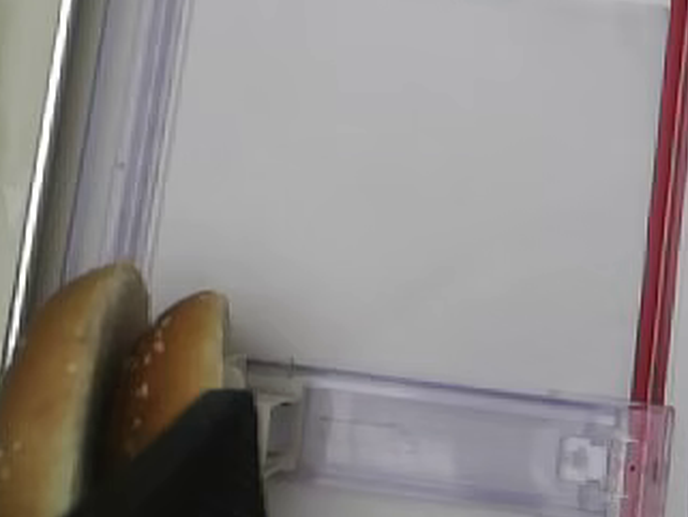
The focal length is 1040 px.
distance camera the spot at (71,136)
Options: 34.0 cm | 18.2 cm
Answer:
34.0 cm
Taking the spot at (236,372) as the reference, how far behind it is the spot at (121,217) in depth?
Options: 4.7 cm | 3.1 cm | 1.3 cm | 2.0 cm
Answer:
4.7 cm
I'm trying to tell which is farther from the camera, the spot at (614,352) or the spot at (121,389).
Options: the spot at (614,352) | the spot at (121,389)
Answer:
the spot at (614,352)
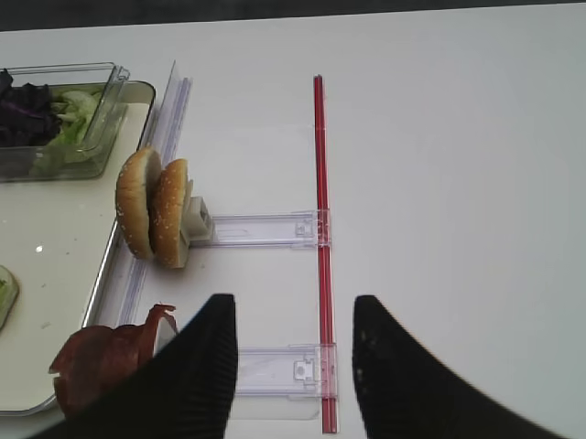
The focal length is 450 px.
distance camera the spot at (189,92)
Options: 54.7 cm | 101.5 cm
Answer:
54.7 cm
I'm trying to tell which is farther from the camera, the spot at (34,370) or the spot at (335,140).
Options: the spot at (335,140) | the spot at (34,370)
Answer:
the spot at (335,140)
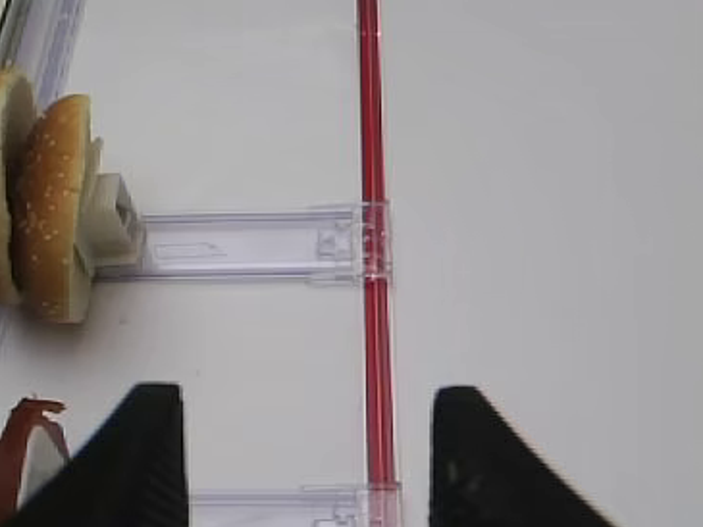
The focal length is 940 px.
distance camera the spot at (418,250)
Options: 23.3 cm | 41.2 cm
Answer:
41.2 cm
